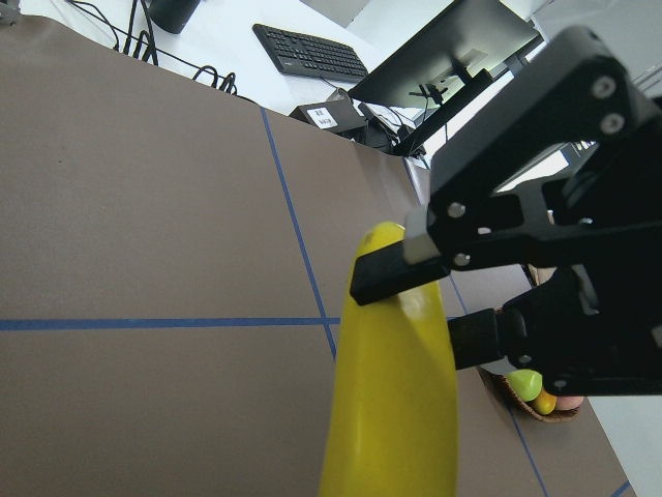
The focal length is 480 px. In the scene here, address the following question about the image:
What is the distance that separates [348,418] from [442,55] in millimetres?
1020

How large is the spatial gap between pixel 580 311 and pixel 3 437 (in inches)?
15.89

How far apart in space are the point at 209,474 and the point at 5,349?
0.683 ft

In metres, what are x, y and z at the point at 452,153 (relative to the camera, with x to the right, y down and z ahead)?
(0.040, -0.032, 0.157)

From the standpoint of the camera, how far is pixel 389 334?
18.1cm

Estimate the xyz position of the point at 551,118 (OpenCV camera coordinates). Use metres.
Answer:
(0.059, -0.035, 0.128)

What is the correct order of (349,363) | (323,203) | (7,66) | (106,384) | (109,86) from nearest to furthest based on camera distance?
1. (349,363)
2. (106,384)
3. (7,66)
4. (109,86)
5. (323,203)

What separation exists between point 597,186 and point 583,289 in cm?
4.4

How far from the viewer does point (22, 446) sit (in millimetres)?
365

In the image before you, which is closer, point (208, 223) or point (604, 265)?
point (604, 265)

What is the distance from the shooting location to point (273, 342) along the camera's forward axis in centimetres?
58.3

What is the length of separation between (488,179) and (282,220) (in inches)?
22.84

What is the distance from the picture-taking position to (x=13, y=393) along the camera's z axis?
0.379 meters

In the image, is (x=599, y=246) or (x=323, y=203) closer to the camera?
(x=599, y=246)

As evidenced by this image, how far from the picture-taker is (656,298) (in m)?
0.155

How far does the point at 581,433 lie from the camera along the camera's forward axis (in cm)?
102.3

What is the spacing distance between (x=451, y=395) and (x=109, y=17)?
0.896 m

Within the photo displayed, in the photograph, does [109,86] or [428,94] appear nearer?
[109,86]

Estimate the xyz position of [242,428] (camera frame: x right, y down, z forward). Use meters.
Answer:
(-0.092, 0.184, 0.498)

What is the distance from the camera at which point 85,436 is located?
39.7cm

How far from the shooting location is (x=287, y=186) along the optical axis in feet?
2.490

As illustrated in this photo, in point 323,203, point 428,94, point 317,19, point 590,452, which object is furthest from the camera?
point 317,19

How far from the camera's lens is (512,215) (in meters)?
0.172
